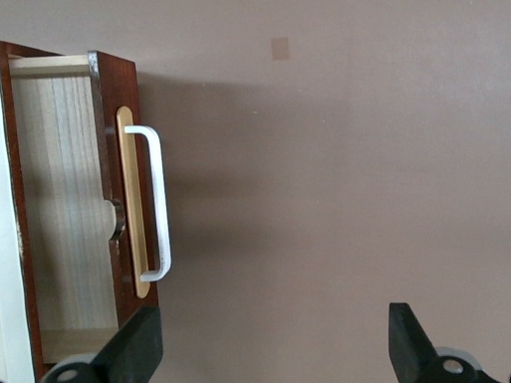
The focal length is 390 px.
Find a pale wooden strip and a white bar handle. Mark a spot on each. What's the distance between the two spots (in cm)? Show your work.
Pale wooden strip: pixel (55, 66), depth: about 37.0 cm
White bar handle: pixel (148, 132), depth: about 39.9 cm
Offset in the image plane: about 10.1 cm
Depth offset = 39.9 - 37.0 = 2.9 cm
Distance = sqrt(offset in the image plane^2 + depth offset^2) = sqrt(10.1^2 + 2.9^2) = 10.5 cm
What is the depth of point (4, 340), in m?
0.352
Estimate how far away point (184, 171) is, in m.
0.562
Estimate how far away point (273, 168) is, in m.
0.554
